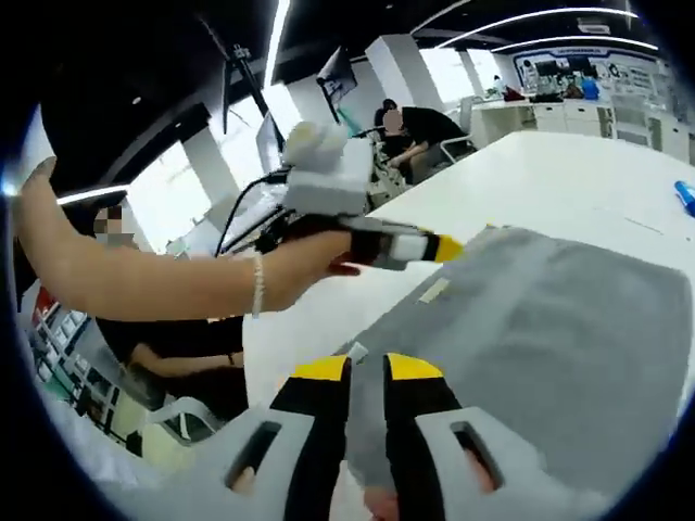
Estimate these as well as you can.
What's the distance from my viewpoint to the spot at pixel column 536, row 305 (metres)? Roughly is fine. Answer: 0.2 meters
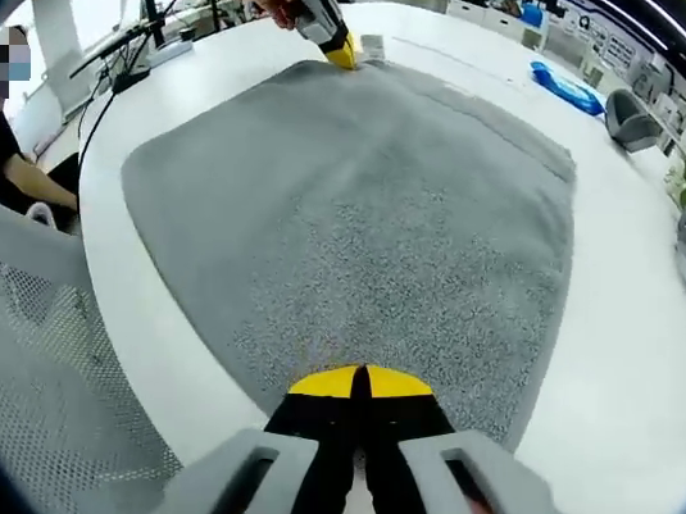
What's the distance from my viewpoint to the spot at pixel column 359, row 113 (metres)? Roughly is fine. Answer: 0.2 meters
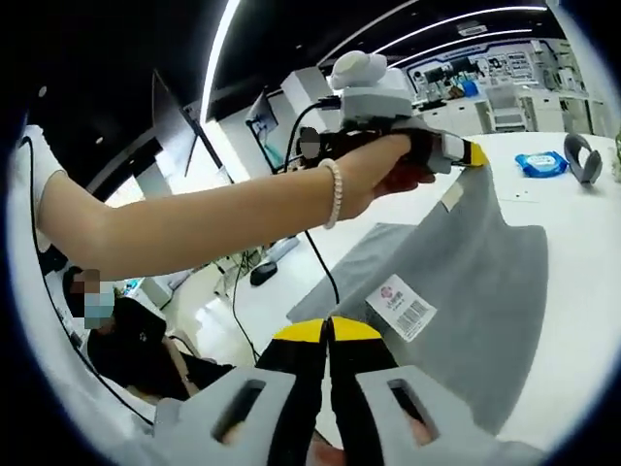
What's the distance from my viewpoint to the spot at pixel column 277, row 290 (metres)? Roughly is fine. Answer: 0.5 meters
